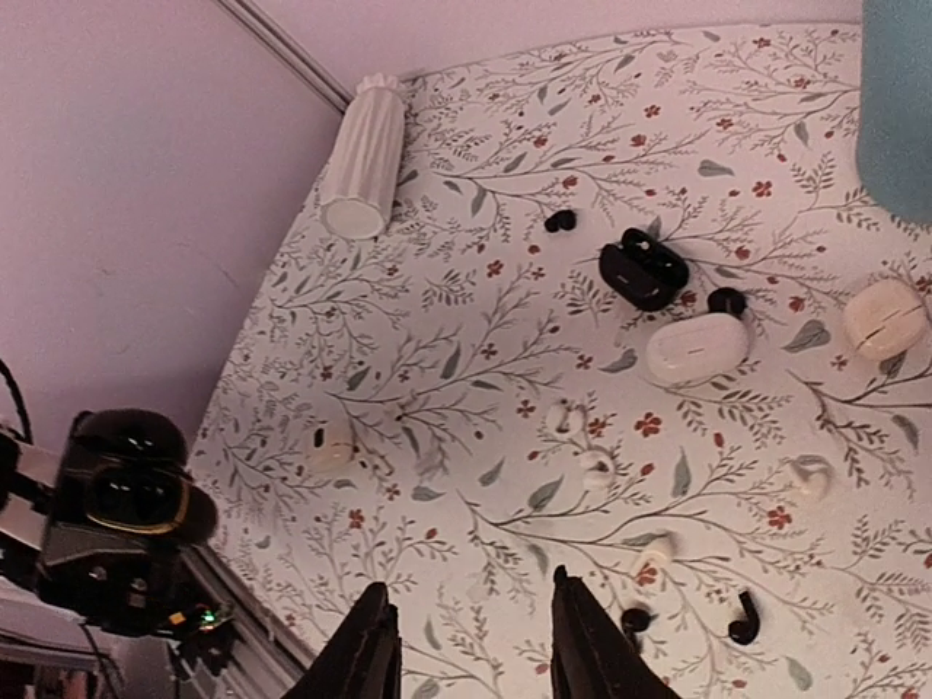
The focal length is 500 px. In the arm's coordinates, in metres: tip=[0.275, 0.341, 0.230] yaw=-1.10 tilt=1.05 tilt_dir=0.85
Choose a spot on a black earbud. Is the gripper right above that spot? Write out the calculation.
Black earbud: pixel (743, 632)
Spot straight below the gripper: (676, 580)
Offset right in the image ≈ 0.038 m
Offset up in the image ≈ -0.038 m
Image right, in the arm's axes = (cos(yaw), sin(yaw)) = (cos(-1.10), sin(-1.10)) = (0.454, -0.891)
Image up, in the arm's axes = (-sin(yaw), cos(yaw)) = (0.891, 0.454)
Move = offset right · image right + offset up · image up = 0.038 · (0.454, -0.891) + (-0.038) · (0.891, 0.454) = (-0.017, -0.051) m
Goal = tip + move = (0.275, 0.341) + (-0.017, -0.051) = (0.258, 0.290) m
Distance to move = √((-0.017)² + (-0.051)²) = 0.054 m
Lined up (within 0.02 m)? 0.054 ≥ 0.02, so no
